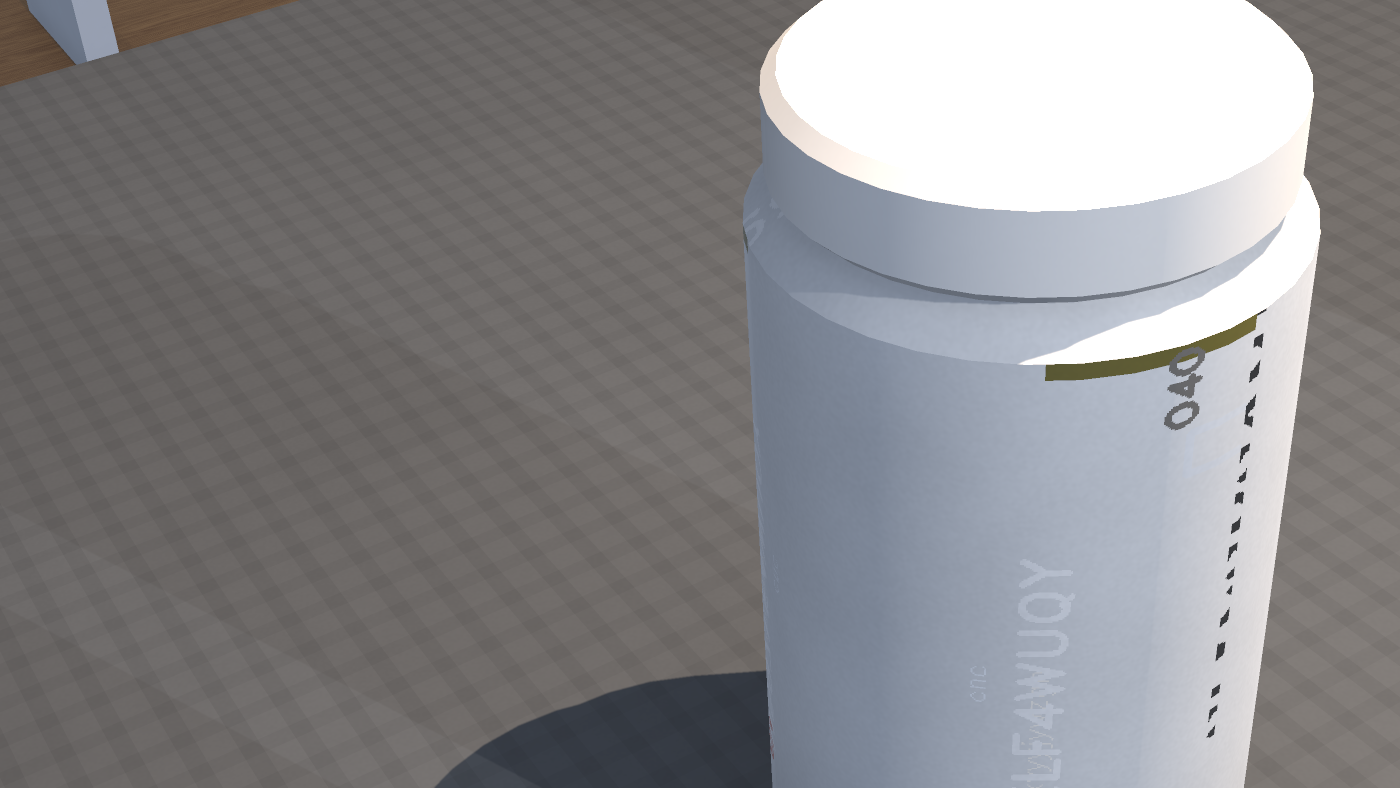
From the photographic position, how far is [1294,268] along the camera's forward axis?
0.237m

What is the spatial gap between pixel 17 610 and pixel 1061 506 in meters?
0.215

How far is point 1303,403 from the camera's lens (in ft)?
1.310

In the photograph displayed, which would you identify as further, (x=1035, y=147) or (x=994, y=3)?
(x=994, y=3)

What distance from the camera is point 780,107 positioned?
0.238m

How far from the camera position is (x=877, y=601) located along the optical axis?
0.255m

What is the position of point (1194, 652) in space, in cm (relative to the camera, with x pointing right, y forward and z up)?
(6.3, 25.8, -3.3)

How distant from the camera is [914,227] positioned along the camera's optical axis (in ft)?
0.735

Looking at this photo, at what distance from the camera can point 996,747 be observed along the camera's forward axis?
26.1 centimetres

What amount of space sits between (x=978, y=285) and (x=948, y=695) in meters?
0.060

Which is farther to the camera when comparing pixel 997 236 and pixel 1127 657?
pixel 1127 657

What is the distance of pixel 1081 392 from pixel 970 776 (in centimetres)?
6.3

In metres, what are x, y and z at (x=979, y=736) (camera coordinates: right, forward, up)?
(0.036, 0.261, -0.044)

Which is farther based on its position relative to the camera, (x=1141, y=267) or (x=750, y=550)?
(x=750, y=550)

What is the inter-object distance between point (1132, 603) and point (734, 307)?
0.201 m

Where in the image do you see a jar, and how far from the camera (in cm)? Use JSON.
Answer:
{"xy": [1024, 386], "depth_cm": 22.8}

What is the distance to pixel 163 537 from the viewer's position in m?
0.386

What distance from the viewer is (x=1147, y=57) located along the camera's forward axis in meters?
0.241
